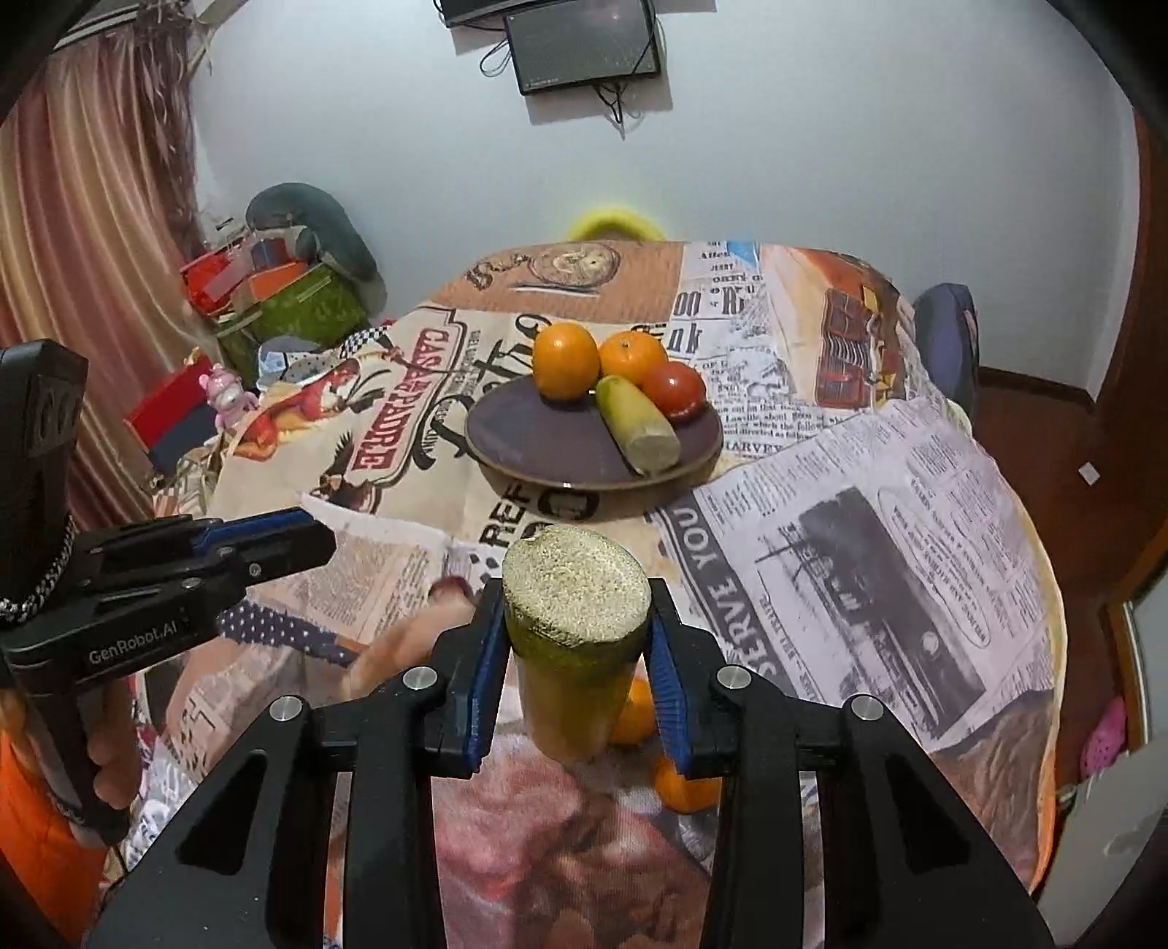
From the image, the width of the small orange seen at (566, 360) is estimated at 0.055 m.
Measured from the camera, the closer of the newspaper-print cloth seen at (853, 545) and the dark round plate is the newspaper-print cloth.
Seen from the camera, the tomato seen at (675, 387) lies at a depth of 0.332 m.
